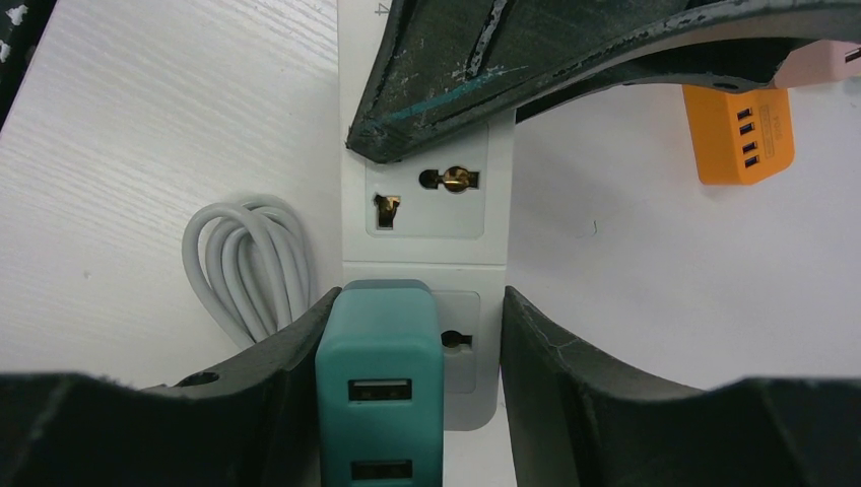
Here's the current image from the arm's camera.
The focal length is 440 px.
Would the gripper have to move left to line up with the orange socket strip at 739,122? Return a boolean.
false
Which horizontal direction in the frame leads the white power strip at 438,246 to the orange socket strip at 739,122?
right
The teal plug at 381,374 is where the orange socket strip at 739,122 has to end up. Which way does it move, left or right?
left
Would the fingertips stop short of the orange socket strip at 739,122 with the gripper advancing 200 millimeters? Return a boolean.
false
Which way does the white power strip at 438,246 have to go in the picture to reach the orange socket strip at 739,122? Up or down?
up
Look at the orange socket strip at 739,122. Is the white power strip at 438,246 closer to the camera than that, or farther?
closer
